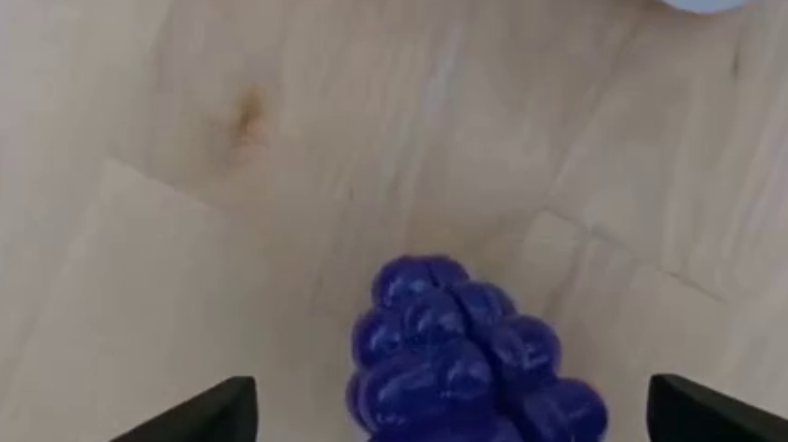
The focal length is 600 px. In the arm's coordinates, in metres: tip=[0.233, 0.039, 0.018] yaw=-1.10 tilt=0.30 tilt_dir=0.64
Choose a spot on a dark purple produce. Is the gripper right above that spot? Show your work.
Dark purple produce: pixel (482, 426)
Where the gripper would land: (451, 398)
Error right in the picture ~ 0.004 m
Error up in the picture ~ -0.001 m
Picture right, in the arm's axes = (cos(yaw), sin(yaw)) = (cos(-1.10), sin(-1.10)) = (0.454, -0.891)
Picture up, in the arm's axes = (-sin(yaw), cos(yaw)) = (0.891, 0.454)
Move = error right * picture right + error up * picture up = 0.004 * (0.454, -0.891) + (-0.001) * (0.891, 0.454) = (0.001, -0.004) m
New position = tip + move = (0.233, 0.039) + (0.001, -0.004) = (0.234, 0.035) m
Length of the move = sqrt(0.001**2 + (-0.004)**2) = 0.004 m
Lined up (within 0.02 m)? 0.004 < 0.02, so yes
